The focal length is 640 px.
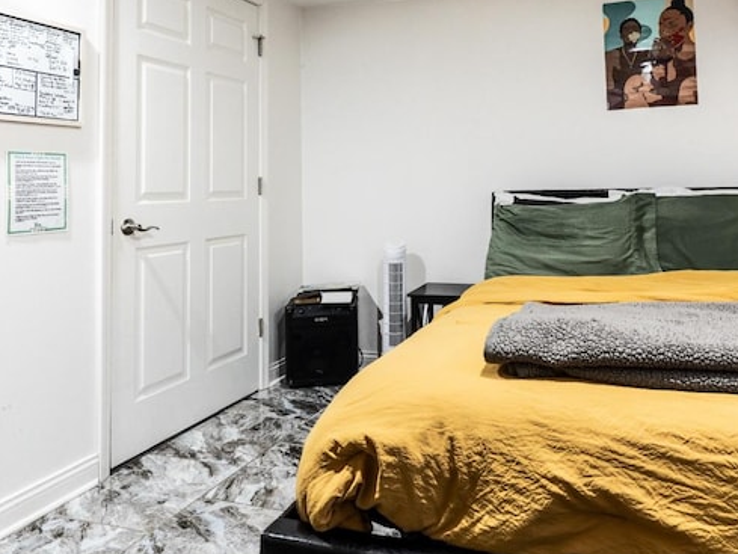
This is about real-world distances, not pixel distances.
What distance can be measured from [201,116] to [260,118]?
1.67 feet

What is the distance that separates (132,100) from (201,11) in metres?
0.68

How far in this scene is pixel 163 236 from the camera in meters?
2.83

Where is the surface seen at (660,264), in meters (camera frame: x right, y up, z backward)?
(1.23, 0.05, -2.66)

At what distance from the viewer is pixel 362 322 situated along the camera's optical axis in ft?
13.0

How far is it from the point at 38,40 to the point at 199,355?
150cm

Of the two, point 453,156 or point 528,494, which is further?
point 453,156

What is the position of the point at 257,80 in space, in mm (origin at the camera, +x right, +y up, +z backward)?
(-596, 1052, -3456)

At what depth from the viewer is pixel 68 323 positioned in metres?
2.36

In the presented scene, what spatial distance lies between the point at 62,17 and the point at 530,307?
6.16ft

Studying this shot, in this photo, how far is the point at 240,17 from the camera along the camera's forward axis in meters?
3.30

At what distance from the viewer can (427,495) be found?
3.76ft

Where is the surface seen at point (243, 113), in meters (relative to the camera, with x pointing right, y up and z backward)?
(-0.65, 0.85, -3.35)

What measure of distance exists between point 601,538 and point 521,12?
3.04m

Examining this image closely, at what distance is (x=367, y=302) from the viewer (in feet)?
12.9

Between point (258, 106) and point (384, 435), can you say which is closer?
point (384, 435)

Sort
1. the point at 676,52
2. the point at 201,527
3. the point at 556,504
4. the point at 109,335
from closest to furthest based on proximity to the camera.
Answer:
the point at 556,504 → the point at 201,527 → the point at 109,335 → the point at 676,52

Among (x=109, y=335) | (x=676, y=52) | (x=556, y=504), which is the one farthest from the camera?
(x=676, y=52)

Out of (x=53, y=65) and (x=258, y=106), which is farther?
(x=258, y=106)

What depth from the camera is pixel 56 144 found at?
2258mm

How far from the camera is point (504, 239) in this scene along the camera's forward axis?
9.58ft

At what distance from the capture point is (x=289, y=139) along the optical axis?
3.80m

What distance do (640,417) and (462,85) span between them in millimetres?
2817
